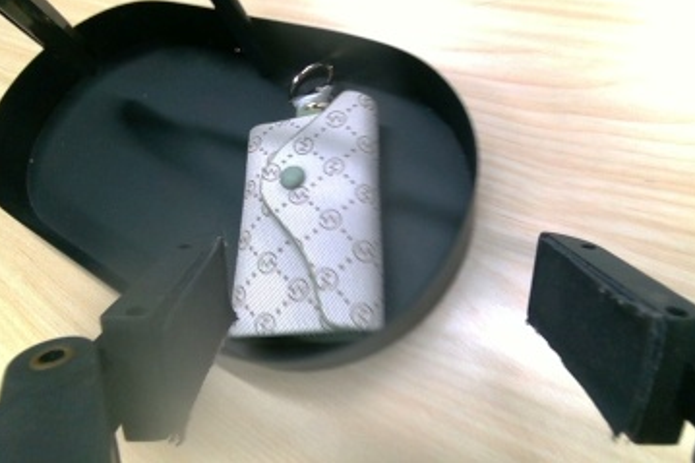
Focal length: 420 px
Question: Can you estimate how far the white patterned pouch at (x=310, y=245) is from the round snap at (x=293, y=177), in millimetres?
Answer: Roughly 30 millimetres.

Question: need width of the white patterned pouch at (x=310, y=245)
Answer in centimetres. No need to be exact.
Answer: Roughly 6 centimetres.

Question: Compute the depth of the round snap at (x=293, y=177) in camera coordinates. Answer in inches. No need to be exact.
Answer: Roughly 7 inches.

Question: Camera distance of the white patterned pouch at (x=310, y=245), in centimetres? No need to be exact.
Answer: Roughly 16 centimetres.

